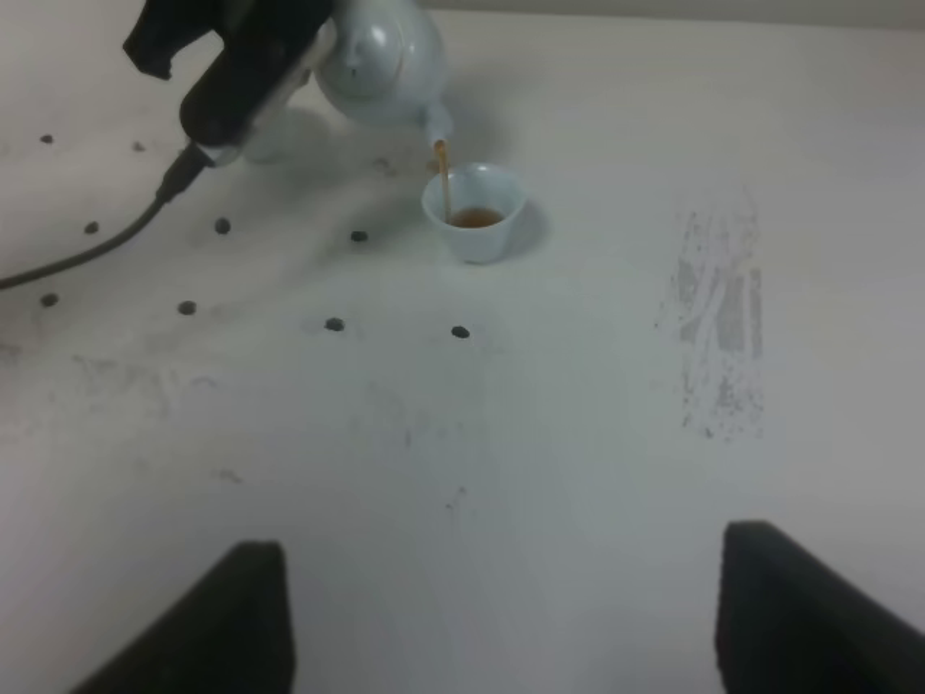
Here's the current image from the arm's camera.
Operator: How far apart sideways are the gripper tips and the thin brown stream near (442, 164), and in what direction in mm?
Robot: Roughly 3 millimetres to the left.
